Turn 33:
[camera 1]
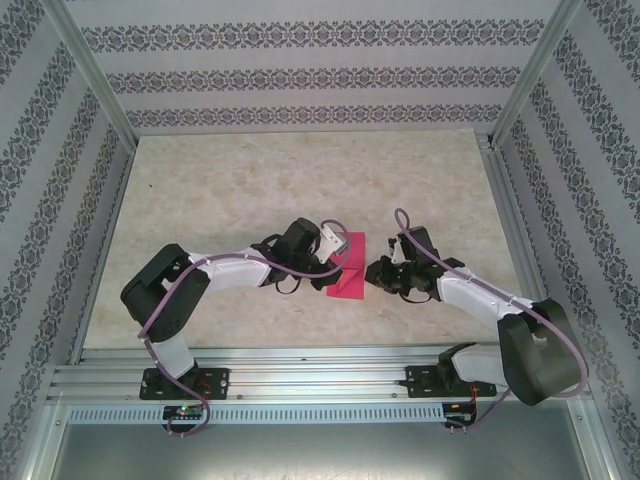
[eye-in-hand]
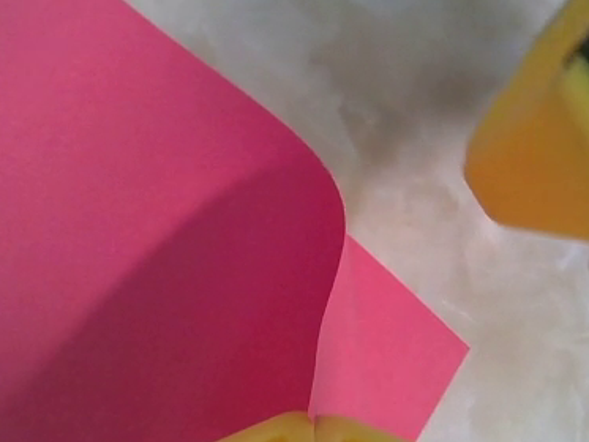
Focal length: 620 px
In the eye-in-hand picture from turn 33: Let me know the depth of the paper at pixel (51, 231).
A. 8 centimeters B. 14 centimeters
B. 14 centimeters
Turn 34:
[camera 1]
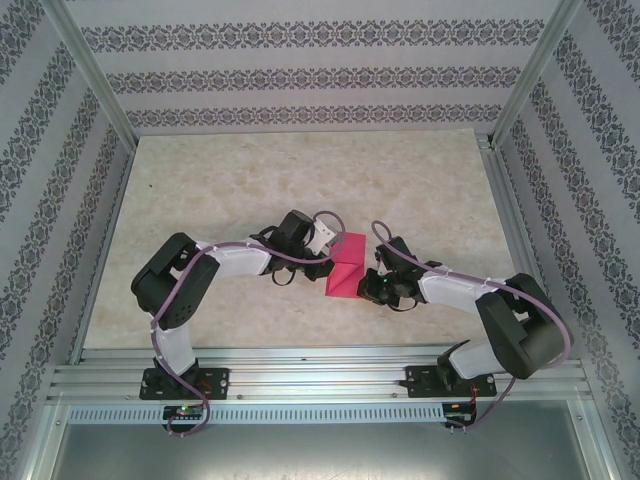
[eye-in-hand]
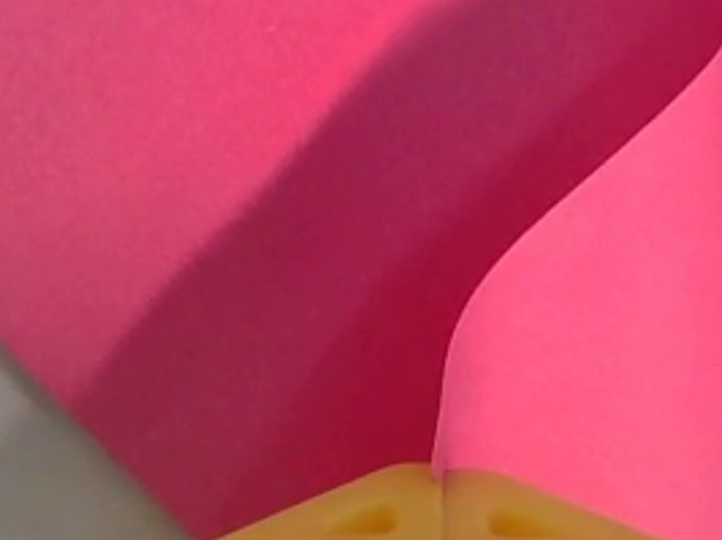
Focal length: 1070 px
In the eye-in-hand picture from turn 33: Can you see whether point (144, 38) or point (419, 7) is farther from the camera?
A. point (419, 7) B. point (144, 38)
A. point (419, 7)
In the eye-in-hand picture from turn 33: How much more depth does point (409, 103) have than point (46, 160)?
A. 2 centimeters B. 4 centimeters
B. 4 centimeters
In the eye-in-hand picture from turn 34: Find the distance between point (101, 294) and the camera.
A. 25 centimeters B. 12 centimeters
B. 12 centimeters
